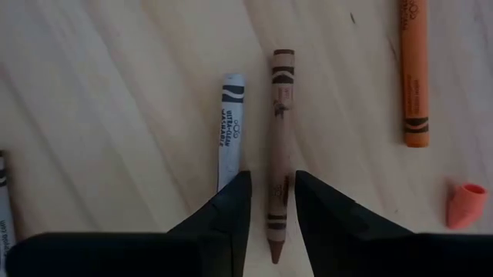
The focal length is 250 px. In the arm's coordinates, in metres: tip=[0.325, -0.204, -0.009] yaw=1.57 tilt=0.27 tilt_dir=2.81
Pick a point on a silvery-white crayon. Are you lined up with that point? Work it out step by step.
Silvery-white crayon: pixel (229, 127)
Going straight down, the gripper lands at: (273, 182)
Error right in the picture: about -0.019 m
Error up in the picture: about 0.025 m
Picture right, in the arm's axes = (cos(yaw), sin(yaw)) = (cos(1.57), sin(1.57)) = (0.001, 1.000)
Picture up, in the arm's axes = (-sin(yaw), cos(yaw)) = (-1.000, 0.001)
Move = error right * picture right + error up * picture up = -0.019 * (0.001, 1.000) + 0.025 * (-1.000, 0.001) = (-0.025, -0.019) m
Target = tip + move = (0.325, -0.204) + (-0.025, -0.019) = (0.300, -0.223) m
Length of the move = sqrt((-0.025)^2 + (-0.019)^2) = 0.031 m
Lined up (within 0.02 m)? 0.031 >= 0.02, so no
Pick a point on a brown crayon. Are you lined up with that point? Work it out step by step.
Brown crayon: pixel (281, 138)
Going straight down, the gripper lands at: (273, 182)
Error right in the picture: about 0.001 m
Error up in the picture: about 0.020 m
Picture right, in the arm's axes = (cos(yaw), sin(yaw)) = (cos(1.57), sin(1.57)) = (0.001, 1.000)
Picture up, in the arm's axes = (-sin(yaw), cos(yaw)) = (-1.000, 0.001)
Move = error right * picture right + error up * picture up = 0.001 * (0.001, 1.000) + 0.020 * (-1.000, 0.001) = (-0.020, 0.001) m
Target = tip + move = (0.325, -0.204) + (-0.020, 0.001) = (0.305, -0.203) m
Length of the move = sqrt((-0.020)^2 + 0.001^2) = 0.02002 m
Lined up (within 0.02 m)? 0.02002 >= 0.02, so no
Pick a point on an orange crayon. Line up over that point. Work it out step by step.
Orange crayon: pixel (414, 73)
Going straight down, the gripper lands at: (273, 182)
Error right in the picture: about 0.053 m
Error up in the picture: about 0.046 m
Picture right, in the arm's axes = (cos(yaw), sin(yaw)) = (cos(1.57), sin(1.57)) = (0.001, 1.000)
Picture up, in the arm's axes = (-sin(yaw), cos(yaw)) = (-1.000, 0.001)
Move = error right * picture right + error up * picture up = 0.053 * (0.001, 1.000) + 0.046 * (-1.000, 0.001) = (-0.046, 0.053) m
Target = tip + move = (0.325, -0.204) + (-0.046, 0.053) = (0.279, -0.151) m
Length of the move = sqrt((-0.046)^2 + 0.053^2) = 0.070 m
Lined up already (within 0.02 m)? 0.070 >= 0.02, so no
